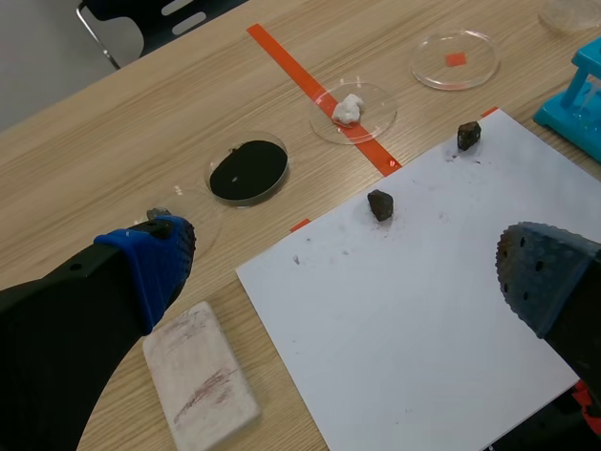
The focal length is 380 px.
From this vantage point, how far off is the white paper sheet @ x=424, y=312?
Close to 28.3 cm.
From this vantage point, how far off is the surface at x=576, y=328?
Close to 8.0 cm.
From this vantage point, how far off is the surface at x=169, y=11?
Close to 108.3 cm.
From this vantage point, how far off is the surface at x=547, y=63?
Close to 38.7 cm.
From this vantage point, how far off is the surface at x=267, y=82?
Close to 46.2 cm.
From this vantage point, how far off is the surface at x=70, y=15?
Close to 94.1 cm.
